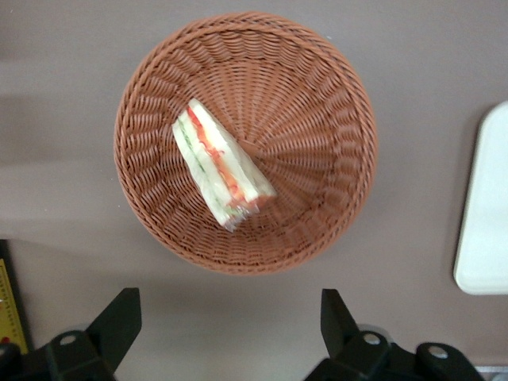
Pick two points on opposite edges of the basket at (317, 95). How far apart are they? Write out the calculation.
Physical span ≈ 28.8 cm
Edges: (114, 143), (376, 143)
Apparent span = 376 - 114 = 262 px
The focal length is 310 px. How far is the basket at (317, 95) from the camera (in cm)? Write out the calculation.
Depth = focal length · physical span / apparent span = 310 · 28.8 / 262 = 34.1 cm
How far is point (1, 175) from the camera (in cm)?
40.9
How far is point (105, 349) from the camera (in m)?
0.11
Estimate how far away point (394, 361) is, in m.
0.10
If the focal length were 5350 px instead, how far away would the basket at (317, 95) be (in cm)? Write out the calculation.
Depth = focal length · physical span / apparent span = 5350 · 28.8 / 262 = 588.1 cm
